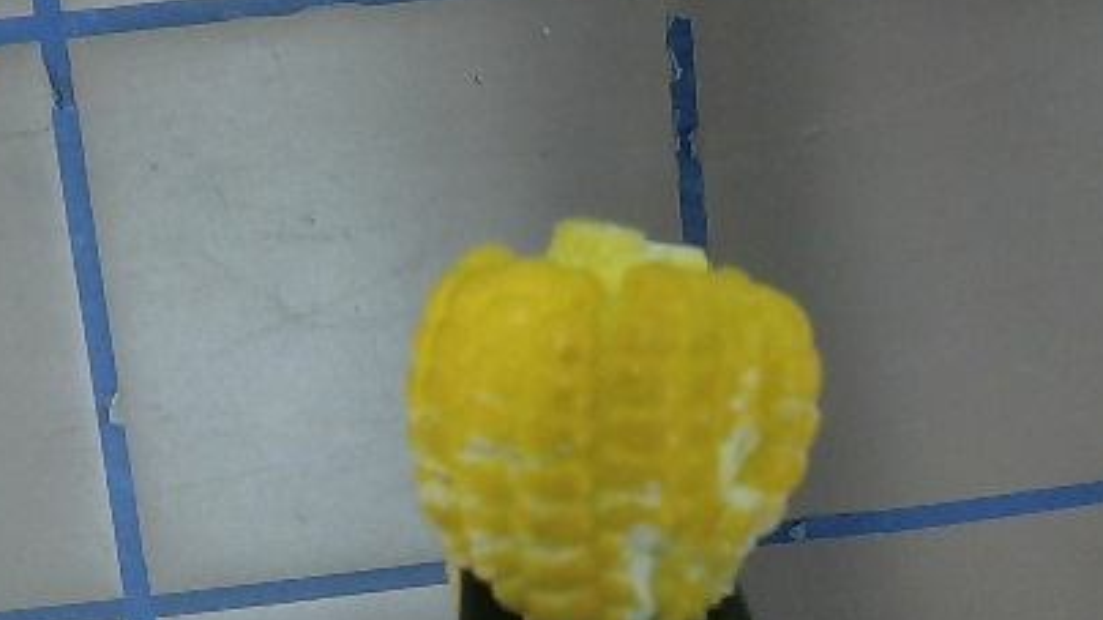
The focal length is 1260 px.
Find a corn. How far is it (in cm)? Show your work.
Position in the image: (610, 391)
Edge pixels: (417, 464), (734, 573)
Apparent size = sqrt((734 - 417)^2 + (573 - 464)^2) = 335 px
Physical size: about 3.9 cm
Distance from the camera = focal length * physical size / apparent size = 1260 * 3.9 / 335 = 14.7 cm
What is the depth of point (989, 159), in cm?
50.5
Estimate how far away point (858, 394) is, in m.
0.52
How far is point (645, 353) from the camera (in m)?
0.14
